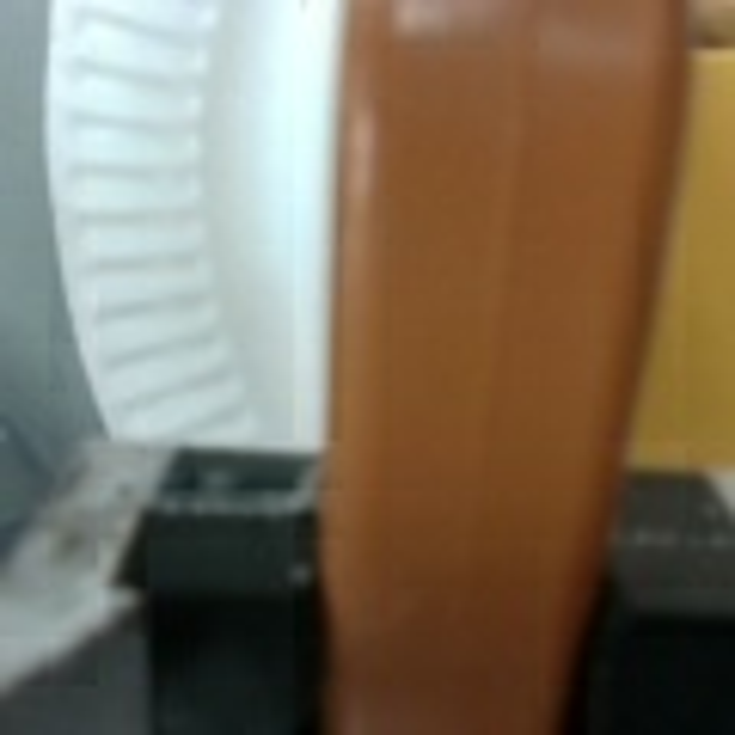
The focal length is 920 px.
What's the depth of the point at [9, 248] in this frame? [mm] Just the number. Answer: 213
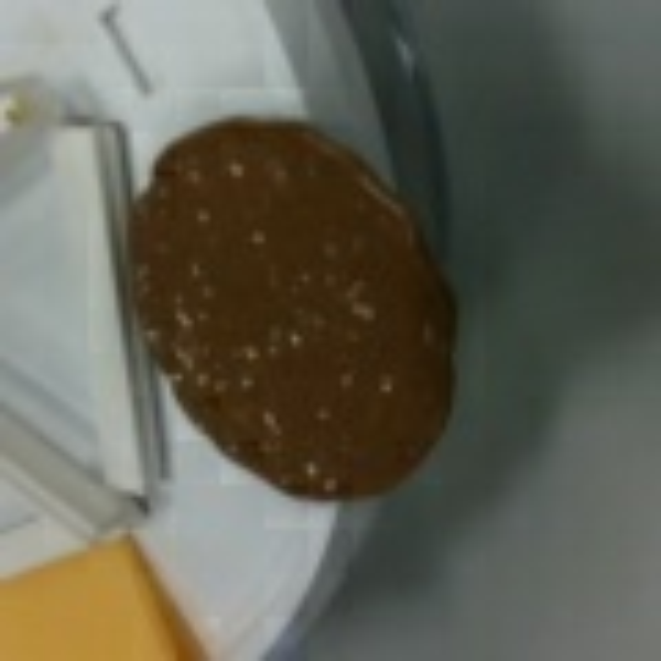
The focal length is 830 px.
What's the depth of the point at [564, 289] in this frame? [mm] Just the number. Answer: 237
